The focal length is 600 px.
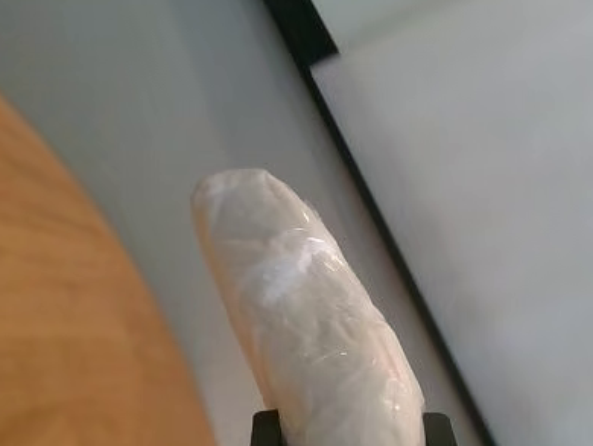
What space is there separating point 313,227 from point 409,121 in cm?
49.9

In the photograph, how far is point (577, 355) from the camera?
523mm

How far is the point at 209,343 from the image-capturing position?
0.641m

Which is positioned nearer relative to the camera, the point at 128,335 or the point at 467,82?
the point at 128,335

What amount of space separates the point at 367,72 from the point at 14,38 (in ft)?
1.806

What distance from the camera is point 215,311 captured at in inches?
25.73

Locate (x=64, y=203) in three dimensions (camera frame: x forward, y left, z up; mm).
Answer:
(526, 200, 16)

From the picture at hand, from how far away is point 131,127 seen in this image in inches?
31.01

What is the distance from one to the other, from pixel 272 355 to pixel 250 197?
0.185ft

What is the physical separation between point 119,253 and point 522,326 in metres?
0.392

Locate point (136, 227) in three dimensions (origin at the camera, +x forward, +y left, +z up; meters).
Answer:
(0.725, 0.191, -0.007)

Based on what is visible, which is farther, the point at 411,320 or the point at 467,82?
the point at 467,82

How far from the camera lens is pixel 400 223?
0.617 m

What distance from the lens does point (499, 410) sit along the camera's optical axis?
519mm

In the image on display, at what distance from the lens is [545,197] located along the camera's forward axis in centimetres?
59.1

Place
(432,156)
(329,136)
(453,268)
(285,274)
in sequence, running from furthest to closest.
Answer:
(329,136), (432,156), (453,268), (285,274)

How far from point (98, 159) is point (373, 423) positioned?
0.703 metres

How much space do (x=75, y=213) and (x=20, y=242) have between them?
0.114 metres

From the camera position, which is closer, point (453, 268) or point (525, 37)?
point (453, 268)

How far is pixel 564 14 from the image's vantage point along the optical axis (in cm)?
67.2

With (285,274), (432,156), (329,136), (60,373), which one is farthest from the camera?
(329,136)

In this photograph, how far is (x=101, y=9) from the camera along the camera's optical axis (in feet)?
2.924

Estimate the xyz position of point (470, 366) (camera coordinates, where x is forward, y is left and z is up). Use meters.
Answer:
(0.541, -0.161, -0.132)
